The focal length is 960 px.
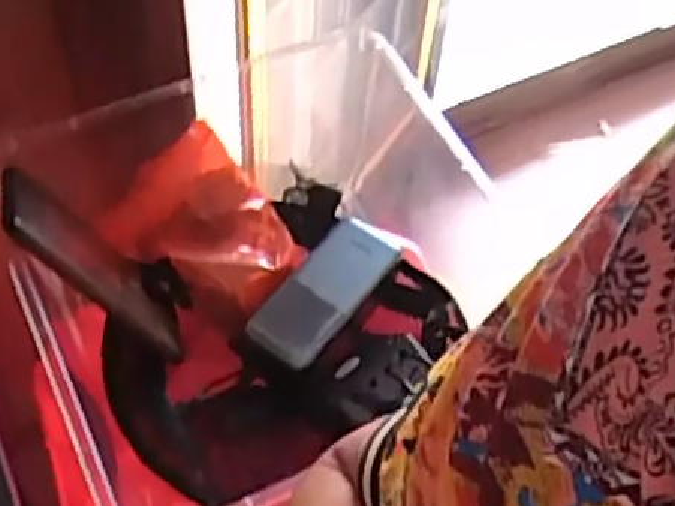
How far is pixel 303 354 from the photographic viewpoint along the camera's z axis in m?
0.642

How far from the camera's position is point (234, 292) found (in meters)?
0.683

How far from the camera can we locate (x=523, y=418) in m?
0.277

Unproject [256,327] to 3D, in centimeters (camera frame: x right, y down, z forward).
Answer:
(-5.4, 4.9, 63.6)

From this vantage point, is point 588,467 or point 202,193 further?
point 202,193

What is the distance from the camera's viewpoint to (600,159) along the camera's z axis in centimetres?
147.6

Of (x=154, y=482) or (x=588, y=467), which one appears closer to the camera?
(x=588, y=467)

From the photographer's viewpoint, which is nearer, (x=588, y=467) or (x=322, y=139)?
(x=588, y=467)

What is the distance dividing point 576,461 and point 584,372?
1.00 inches

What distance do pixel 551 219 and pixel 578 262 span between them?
4.066 ft

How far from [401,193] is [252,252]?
626 mm

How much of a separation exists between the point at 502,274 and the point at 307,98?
23.07 inches

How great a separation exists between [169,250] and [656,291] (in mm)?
491

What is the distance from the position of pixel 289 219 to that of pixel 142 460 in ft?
0.721

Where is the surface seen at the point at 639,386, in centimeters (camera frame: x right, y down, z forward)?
(7.6, 3.4, 24.4)

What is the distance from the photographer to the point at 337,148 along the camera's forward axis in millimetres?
1160

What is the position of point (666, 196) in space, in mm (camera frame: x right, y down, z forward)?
(81, -14, 239)

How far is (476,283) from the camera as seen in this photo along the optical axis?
1500mm

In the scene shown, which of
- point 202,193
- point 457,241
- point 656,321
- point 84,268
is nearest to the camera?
point 656,321

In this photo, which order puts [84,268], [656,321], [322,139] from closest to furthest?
[656,321], [84,268], [322,139]

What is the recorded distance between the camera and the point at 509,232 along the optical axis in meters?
1.459

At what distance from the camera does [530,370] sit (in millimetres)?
275

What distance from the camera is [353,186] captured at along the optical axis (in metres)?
1.249
